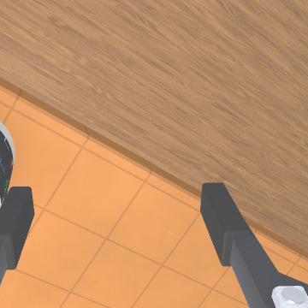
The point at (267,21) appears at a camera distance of 124.5 centimetres.
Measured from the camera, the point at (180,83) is 123.2 centimetres away.
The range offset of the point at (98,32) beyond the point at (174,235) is 83.9 centimetres.
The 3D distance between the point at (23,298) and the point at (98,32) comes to 97.7 centimetres.
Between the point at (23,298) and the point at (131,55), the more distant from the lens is the point at (131,55).
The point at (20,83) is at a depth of 109.3 centimetres.
